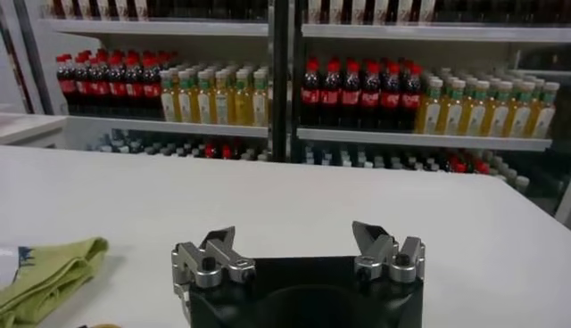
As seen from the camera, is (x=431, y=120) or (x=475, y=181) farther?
(x=431, y=120)

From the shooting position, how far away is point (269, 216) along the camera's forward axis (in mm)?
451

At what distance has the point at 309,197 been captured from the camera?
0.51 m

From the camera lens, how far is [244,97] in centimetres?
112.1

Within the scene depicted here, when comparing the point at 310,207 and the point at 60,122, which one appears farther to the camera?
the point at 60,122

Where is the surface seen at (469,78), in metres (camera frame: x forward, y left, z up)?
(1.045, -0.644, 0.315)

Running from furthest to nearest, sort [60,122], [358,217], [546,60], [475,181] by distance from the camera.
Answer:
1. [546,60]
2. [60,122]
3. [475,181]
4. [358,217]

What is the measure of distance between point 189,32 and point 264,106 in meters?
0.37

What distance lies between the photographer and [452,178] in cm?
58.7

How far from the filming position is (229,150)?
1236mm

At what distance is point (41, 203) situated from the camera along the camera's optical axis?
0.47 metres

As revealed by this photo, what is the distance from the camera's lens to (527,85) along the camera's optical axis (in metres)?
0.99

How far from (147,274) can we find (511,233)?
491mm

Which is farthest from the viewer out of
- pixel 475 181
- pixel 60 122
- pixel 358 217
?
pixel 60 122

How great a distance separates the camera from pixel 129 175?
56.6 cm

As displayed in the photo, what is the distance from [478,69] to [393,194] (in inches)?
41.86

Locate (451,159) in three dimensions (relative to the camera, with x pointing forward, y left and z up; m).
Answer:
(1.192, -0.657, 0.034)

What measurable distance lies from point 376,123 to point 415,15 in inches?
14.85

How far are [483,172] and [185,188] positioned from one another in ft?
3.51

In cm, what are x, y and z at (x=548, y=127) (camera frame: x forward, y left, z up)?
(102.1, -90.3, 13.8)

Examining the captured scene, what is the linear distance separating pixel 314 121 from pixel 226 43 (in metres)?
0.59

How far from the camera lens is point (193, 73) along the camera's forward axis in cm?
115.1

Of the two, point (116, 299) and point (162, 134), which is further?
point (162, 134)
